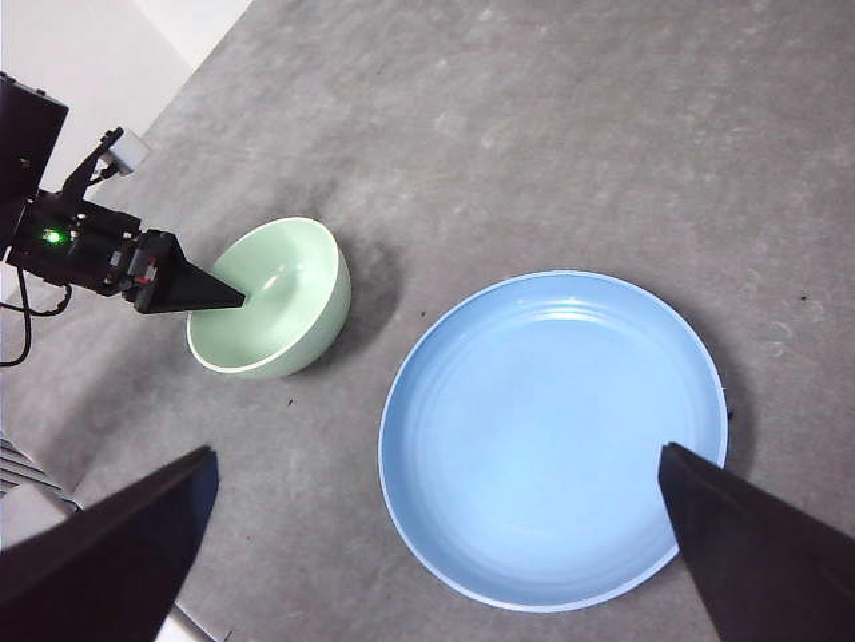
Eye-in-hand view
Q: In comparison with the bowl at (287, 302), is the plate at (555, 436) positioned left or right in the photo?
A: right
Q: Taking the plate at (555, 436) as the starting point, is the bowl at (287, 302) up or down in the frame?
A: up
